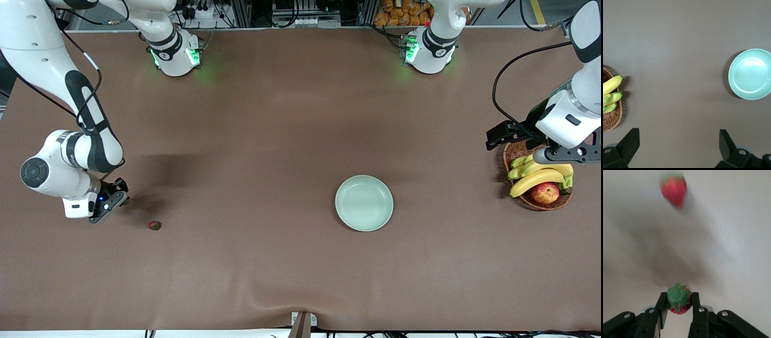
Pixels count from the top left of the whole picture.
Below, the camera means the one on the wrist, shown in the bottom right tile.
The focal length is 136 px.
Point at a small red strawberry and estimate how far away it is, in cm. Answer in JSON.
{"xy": [679, 301], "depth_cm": 13.8}
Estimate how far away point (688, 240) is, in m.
0.176
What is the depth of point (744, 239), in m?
0.173
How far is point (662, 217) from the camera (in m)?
0.173
